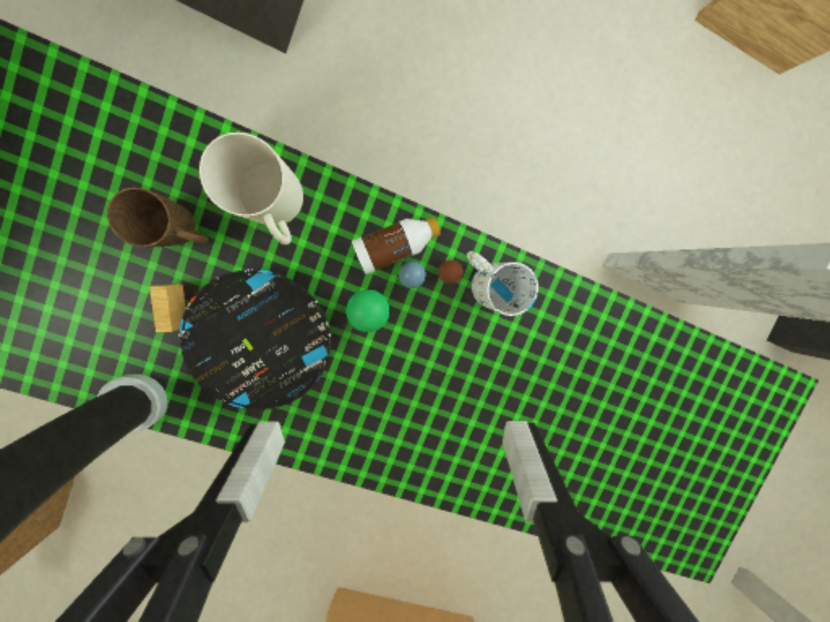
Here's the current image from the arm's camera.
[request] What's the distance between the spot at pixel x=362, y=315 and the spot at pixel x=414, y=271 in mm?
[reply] 104 mm
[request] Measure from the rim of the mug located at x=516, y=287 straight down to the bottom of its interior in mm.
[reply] 72 mm
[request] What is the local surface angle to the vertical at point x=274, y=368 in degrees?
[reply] 89 degrees
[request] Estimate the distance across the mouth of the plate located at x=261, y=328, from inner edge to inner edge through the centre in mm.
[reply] 215 mm
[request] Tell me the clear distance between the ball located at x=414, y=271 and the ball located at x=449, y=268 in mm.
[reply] 22 mm
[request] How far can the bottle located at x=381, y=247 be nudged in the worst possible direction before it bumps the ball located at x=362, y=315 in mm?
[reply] 23 mm
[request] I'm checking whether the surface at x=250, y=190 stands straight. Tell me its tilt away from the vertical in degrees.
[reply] 90 degrees
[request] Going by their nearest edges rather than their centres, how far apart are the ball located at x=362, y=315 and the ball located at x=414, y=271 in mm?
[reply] 36 mm
